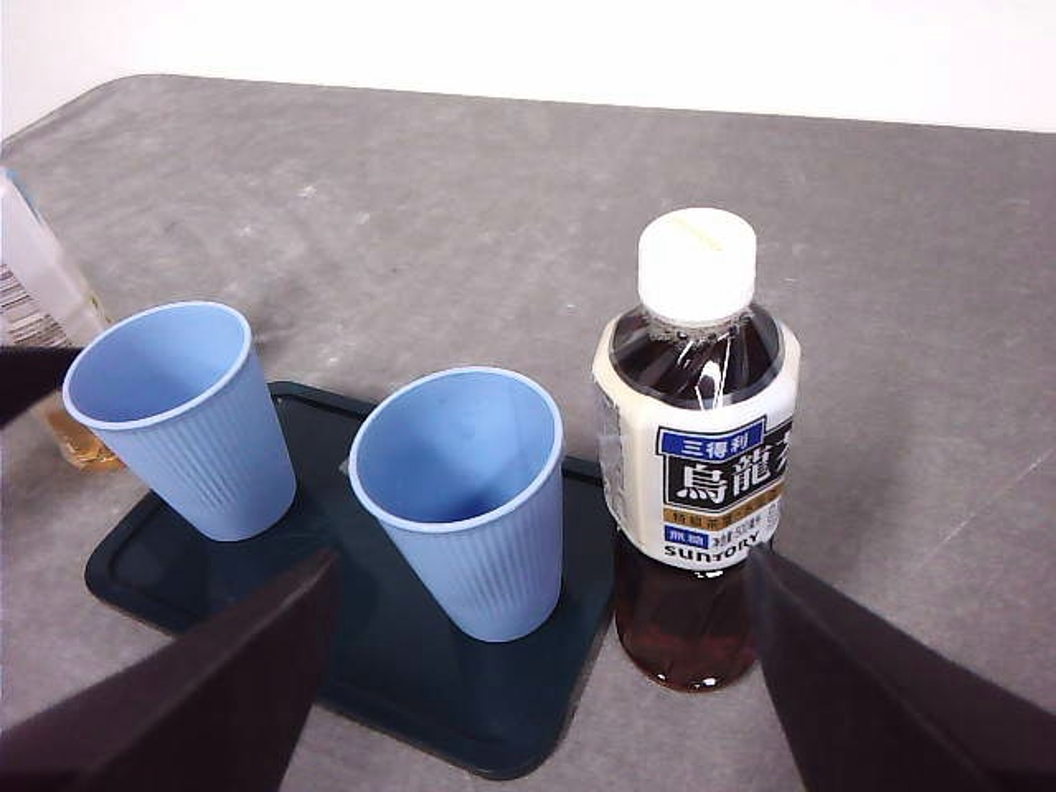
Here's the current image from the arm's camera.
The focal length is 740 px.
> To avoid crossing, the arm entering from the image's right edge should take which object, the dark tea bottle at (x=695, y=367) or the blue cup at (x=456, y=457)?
the dark tea bottle
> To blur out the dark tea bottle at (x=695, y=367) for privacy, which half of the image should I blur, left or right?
right
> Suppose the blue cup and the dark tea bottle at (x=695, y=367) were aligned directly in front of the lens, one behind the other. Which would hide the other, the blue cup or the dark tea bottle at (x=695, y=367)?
the dark tea bottle
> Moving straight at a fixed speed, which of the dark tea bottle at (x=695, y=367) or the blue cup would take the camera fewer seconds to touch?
the dark tea bottle
